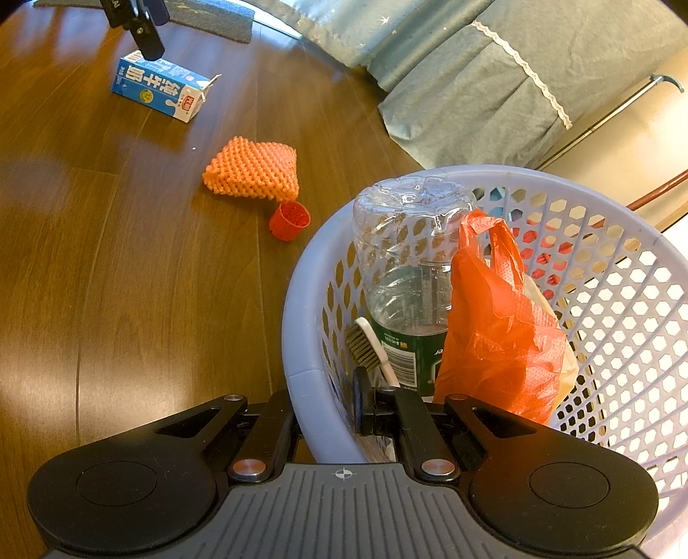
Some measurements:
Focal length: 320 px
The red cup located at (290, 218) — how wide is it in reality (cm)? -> 3.0 centimeters.
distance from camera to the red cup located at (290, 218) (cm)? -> 30.9 centimeters.
